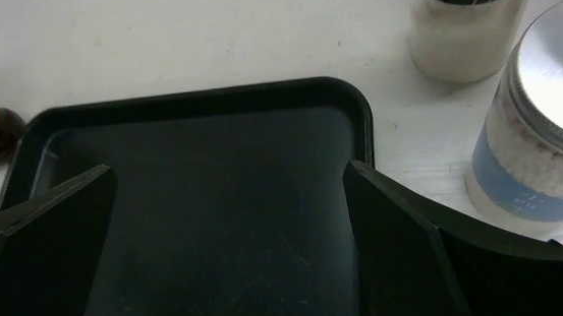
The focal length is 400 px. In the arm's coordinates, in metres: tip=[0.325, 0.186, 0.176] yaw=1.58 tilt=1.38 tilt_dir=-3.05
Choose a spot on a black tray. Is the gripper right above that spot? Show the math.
Black tray: pixel (227, 261)
Spot straight below the gripper: (324, 245)
Error right in the image ≈ -0.072 m
Error up in the image ≈ -0.005 m
Image right, in the arm's axes = (cos(yaw), sin(yaw)) = (cos(1.58), sin(1.58)) = (-0.009, 1.000)
Image up, in the arm's axes = (-sin(yaw), cos(yaw)) = (-1.000, -0.009)
Move = error right · image right + error up · image up = -0.072 · (-0.009, 1.000) + (-0.005) · (-1.000, -0.009) = (0.006, -0.072) m
New position = tip + move = (0.325, 0.186) + (0.006, -0.072) = (0.331, 0.114) m
Length of the move = √(0.006² + (-0.072)²) = 0.072 m
Lined up (within 0.02 m)? 0.072 ≥ 0.02, so no
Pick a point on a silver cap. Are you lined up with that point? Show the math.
Silver cap: pixel (536, 71)
Spot straight below the gripper: (324, 245)
Error right in the image ≈ 0.106 m
Error up in the image ≈ 0.020 m
Image right, in the arm's axes = (cos(yaw), sin(yaw)) = (cos(1.58), sin(1.58)) = (-0.009, 1.000)
Image up, in the arm's axes = (-sin(yaw), cos(yaw)) = (-1.000, -0.009)
Move = error right · image right + error up · image up = 0.106 · (-0.009, 1.000) + 0.020 · (-1.000, -0.009) = (-0.021, 0.106) m
New position = tip + move = (0.325, 0.186) + (-0.021, 0.106) = (0.304, 0.292) m
Length of the move = √((-0.021)² + 0.106²) = 0.108 m
Lined up (within 0.02 m)? 0.108 ≥ 0.02, so no
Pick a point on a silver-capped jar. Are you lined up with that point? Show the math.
Silver-capped jar: pixel (517, 173)
Spot straight below the gripper: (324, 245)
Error right in the image ≈ 0.103 m
Error up in the image ≈ 0.002 m
Image right, in the arm's axes = (cos(yaw), sin(yaw)) = (cos(1.58), sin(1.58)) = (-0.009, 1.000)
Image up, in the arm's axes = (-sin(yaw), cos(yaw)) = (-1.000, -0.009)
Move = error right · image right + error up · image up = 0.103 · (-0.009, 1.000) + 0.002 · (-1.000, -0.009) = (-0.003, 0.103) m
New position = tip + move = (0.325, 0.186) + (-0.003, 0.103) = (0.322, 0.289) m
Length of the move = √((-0.003)² + 0.103²) = 0.103 m
Lined up (within 0.02 m)? 0.103 ≥ 0.02, so no
